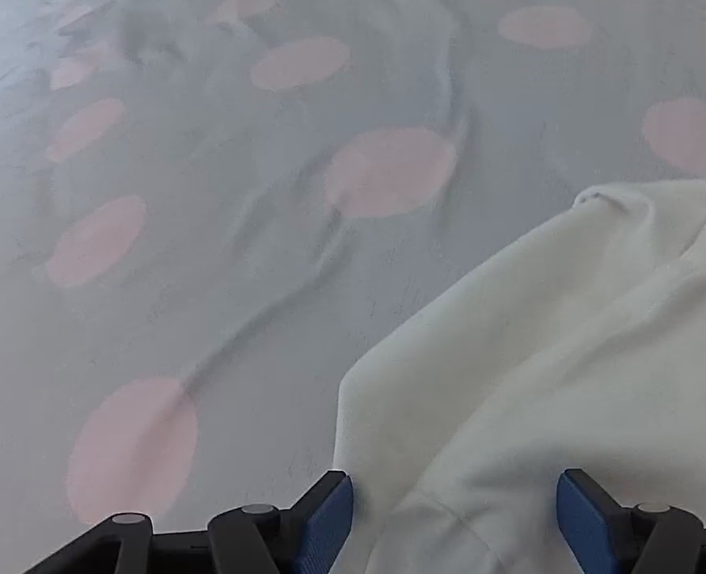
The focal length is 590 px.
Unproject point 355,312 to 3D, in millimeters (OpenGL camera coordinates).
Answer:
(1, -11, -257)

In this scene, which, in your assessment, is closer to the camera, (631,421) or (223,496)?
(631,421)

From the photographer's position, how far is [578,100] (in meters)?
0.32

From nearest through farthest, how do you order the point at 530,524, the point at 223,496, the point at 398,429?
the point at 530,524
the point at 398,429
the point at 223,496

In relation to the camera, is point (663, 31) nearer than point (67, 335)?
No

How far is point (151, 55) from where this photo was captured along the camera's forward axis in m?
0.48

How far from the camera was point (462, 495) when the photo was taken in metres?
0.15

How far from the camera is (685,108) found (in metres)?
0.30

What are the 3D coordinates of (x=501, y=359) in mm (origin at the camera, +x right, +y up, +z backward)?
(45, -22, -177)

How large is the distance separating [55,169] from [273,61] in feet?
0.60

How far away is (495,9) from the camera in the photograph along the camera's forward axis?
40.3 centimetres

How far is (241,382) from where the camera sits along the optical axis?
0.25 meters

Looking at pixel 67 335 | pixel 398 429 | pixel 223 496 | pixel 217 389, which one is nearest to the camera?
pixel 398 429

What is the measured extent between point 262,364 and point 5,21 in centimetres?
86.6

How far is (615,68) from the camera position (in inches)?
13.12

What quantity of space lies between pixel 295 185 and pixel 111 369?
13.5cm

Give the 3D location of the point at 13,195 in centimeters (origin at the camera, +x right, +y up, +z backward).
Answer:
(-26.6, 7.5, -40.2)

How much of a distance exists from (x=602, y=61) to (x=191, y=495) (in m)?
0.34

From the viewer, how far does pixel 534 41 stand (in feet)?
1.20

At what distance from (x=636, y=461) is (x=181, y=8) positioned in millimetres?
572

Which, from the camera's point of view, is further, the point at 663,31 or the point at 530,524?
the point at 663,31

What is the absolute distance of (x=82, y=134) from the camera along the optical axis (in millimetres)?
423

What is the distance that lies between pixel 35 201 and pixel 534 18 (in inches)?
15.05
